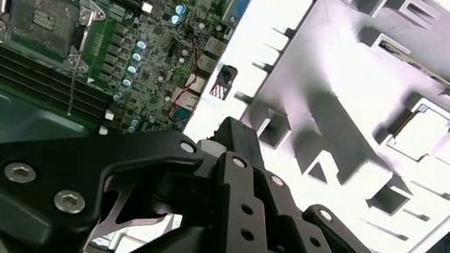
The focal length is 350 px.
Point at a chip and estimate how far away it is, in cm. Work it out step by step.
Position in the image: (44, 19)
Opposite edges: (12, 9), (75, 31)
Apparent span = sqrt((75 - 12)**2 + (31 - 9)**2) = 67 px
Real span ~ 5.9 cm
Distance = focal length * real span / apparent span = 350 * 5.9 / 67 = 30.8 cm
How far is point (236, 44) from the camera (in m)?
0.182
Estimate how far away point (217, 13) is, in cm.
31.5
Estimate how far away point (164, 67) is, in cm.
34.3
